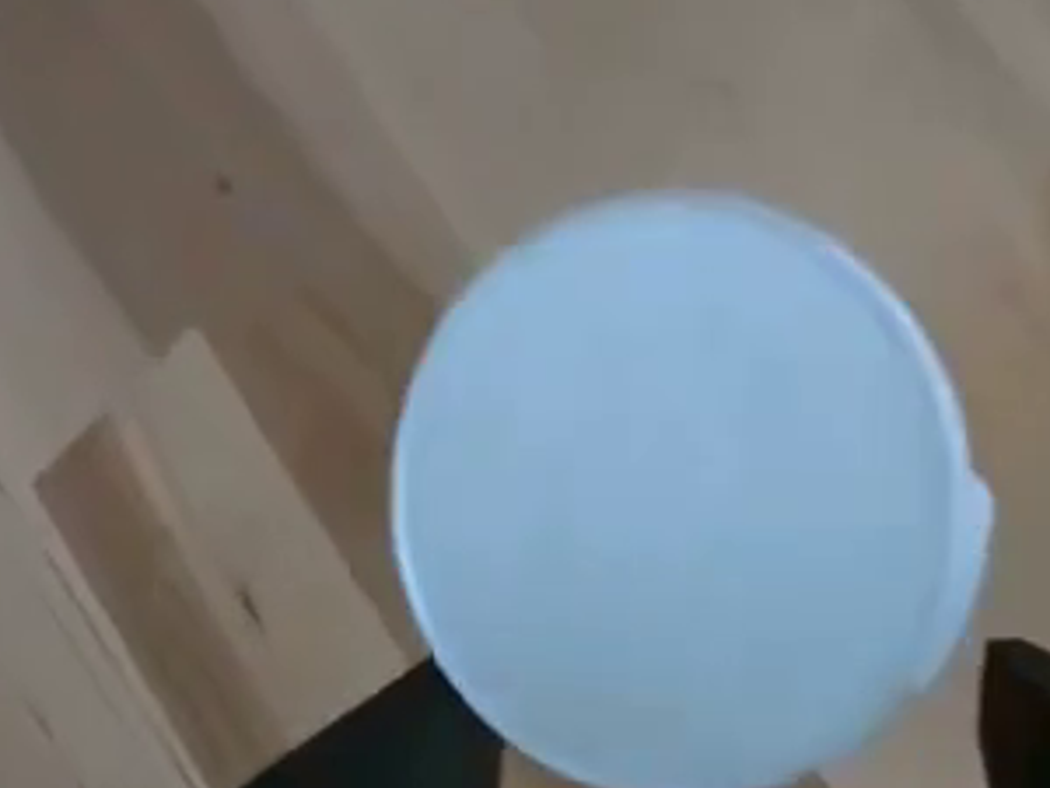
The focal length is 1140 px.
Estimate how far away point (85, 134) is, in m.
0.181
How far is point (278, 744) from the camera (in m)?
0.177
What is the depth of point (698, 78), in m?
0.147
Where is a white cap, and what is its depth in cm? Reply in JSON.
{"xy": [687, 506], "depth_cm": 8.1}
